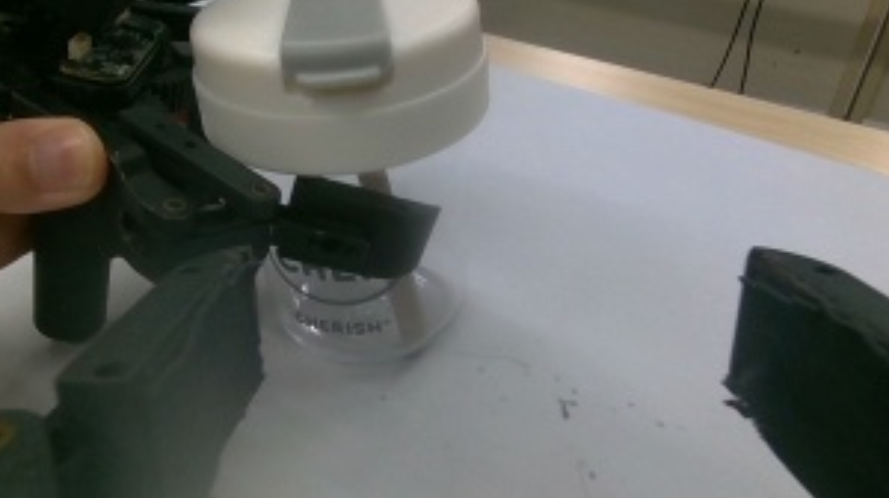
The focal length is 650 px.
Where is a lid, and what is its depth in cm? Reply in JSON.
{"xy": [339, 63], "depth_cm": 14.9}
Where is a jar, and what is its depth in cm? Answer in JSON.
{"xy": [351, 294], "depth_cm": 20.0}
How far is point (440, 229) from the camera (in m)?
0.289
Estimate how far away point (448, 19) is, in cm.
16.2
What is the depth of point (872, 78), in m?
1.239
